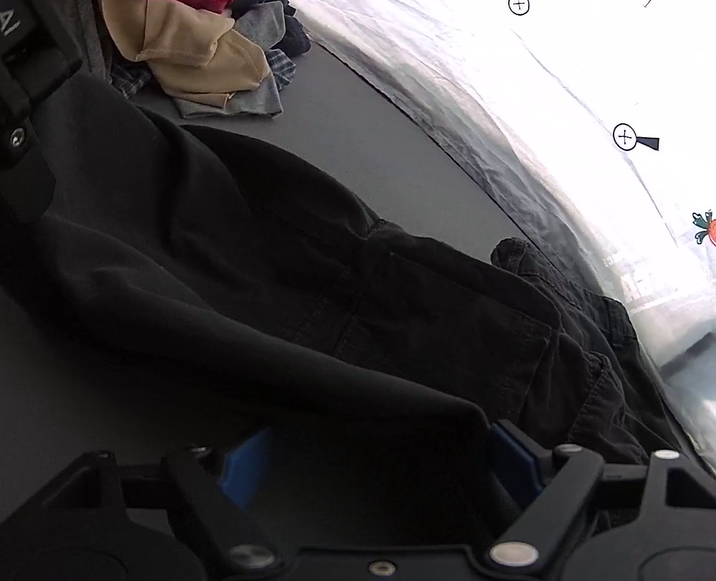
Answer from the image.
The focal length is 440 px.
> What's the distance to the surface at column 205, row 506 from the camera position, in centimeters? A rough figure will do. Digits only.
7
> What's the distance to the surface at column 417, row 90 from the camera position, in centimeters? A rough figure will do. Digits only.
52
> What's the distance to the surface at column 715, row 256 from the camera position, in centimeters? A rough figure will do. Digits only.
34
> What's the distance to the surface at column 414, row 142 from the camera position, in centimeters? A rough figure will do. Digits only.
49
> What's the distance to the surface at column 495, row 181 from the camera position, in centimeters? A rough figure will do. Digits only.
49
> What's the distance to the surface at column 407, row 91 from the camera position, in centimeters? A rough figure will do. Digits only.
53
